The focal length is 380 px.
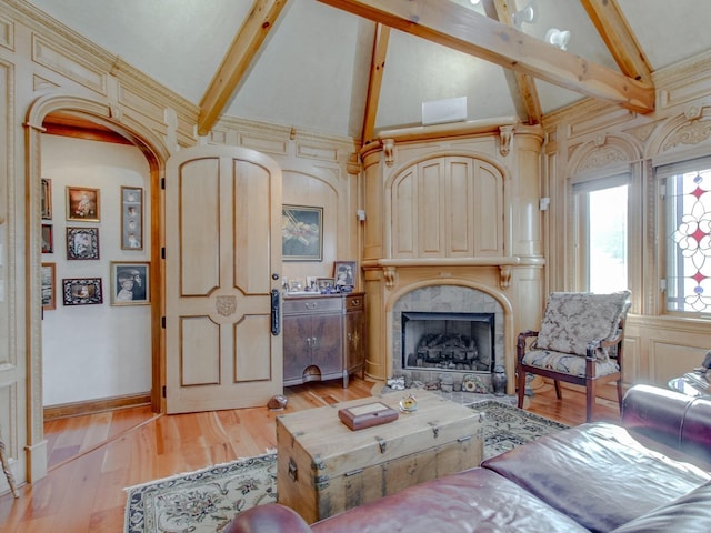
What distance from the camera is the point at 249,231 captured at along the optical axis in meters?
3.65

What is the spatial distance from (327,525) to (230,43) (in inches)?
144

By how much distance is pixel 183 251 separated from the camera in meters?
3.45

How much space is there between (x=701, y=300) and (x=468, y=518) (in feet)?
10.9

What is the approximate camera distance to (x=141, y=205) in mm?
3686

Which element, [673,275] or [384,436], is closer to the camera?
[384,436]

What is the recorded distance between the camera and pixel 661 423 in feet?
5.62

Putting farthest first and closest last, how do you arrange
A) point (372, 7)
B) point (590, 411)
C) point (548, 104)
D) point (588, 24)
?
point (548, 104), point (588, 24), point (590, 411), point (372, 7)

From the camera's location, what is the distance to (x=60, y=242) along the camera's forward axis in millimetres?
3379

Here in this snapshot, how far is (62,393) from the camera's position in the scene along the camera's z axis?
3.38m

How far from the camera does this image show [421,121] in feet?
15.0

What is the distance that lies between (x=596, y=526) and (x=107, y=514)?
2253 mm

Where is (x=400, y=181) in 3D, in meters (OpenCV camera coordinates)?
(0.51, -0.96, 4.32)

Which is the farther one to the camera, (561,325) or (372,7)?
(561,325)

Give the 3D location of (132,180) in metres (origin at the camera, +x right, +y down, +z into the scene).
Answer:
(-2.14, -0.83, 3.66)

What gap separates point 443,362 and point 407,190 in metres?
2.01

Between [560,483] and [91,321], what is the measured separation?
3.81 m

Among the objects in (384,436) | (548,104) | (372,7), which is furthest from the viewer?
(548,104)

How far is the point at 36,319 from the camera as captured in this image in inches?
92.1

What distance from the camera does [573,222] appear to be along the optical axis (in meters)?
4.09

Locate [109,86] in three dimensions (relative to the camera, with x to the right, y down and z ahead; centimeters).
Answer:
(-183, -134, 284)

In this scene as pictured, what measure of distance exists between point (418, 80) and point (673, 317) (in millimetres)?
3466
